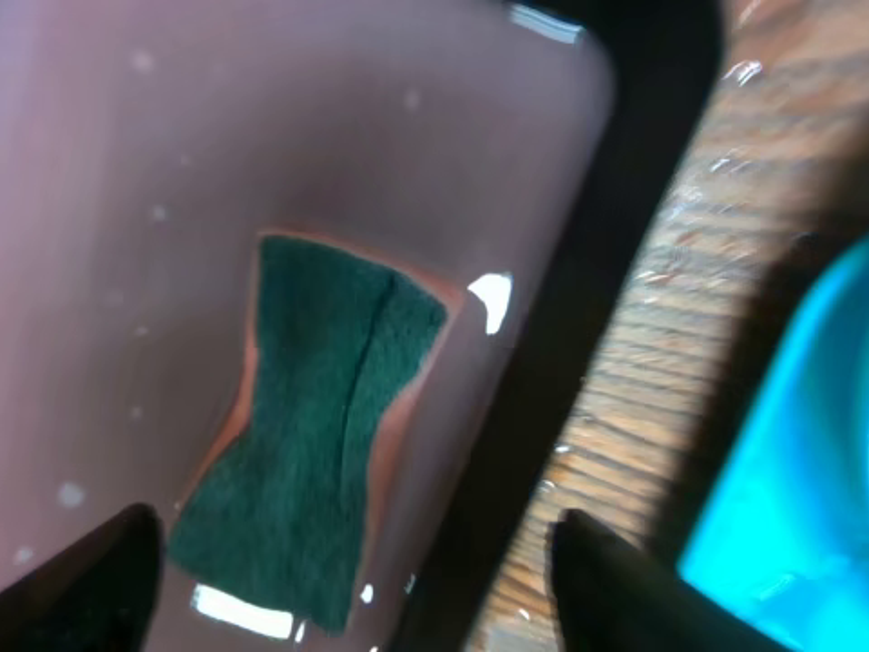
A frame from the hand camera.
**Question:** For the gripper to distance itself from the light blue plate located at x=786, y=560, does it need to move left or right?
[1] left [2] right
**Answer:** 1

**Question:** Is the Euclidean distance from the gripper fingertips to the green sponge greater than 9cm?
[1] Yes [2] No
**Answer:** 2

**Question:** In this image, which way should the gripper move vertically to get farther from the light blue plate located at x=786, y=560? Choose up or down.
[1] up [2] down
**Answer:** 1

